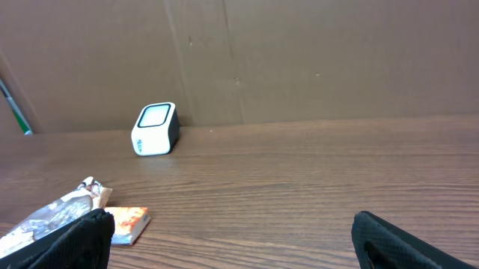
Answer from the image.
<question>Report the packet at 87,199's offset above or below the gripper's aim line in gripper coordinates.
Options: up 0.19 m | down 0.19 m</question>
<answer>down 0.19 m</answer>
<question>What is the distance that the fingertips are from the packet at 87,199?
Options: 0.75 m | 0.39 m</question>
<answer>0.39 m</answer>
